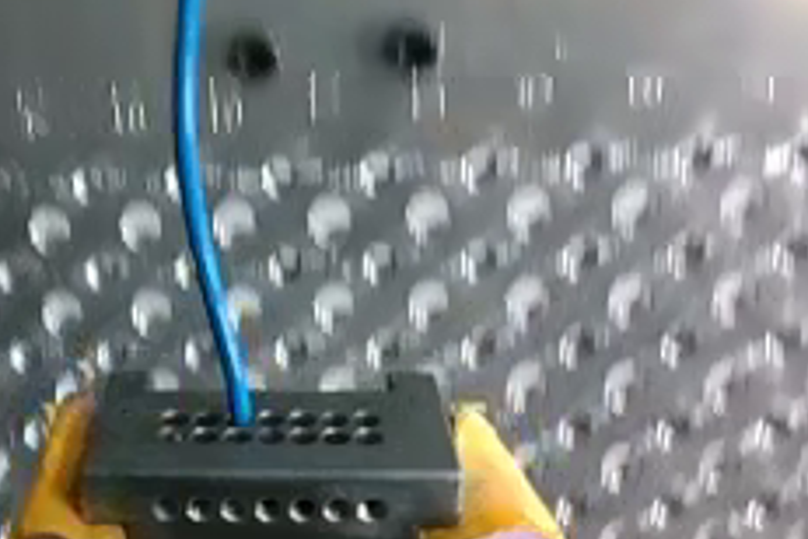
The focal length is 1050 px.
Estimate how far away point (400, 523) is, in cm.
11.3
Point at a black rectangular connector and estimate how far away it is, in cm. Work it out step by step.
Location: (334, 477)
Endpoints: (85, 465), (456, 465)
Size in pixels = 456 - 85 = 371 px
Real size ≈ 4.0 cm
Depth = focal length · real size / size in pixels = 1050 · 4.0 / 371 = 11.3 cm
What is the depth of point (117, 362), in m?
0.23
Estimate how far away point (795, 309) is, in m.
0.21
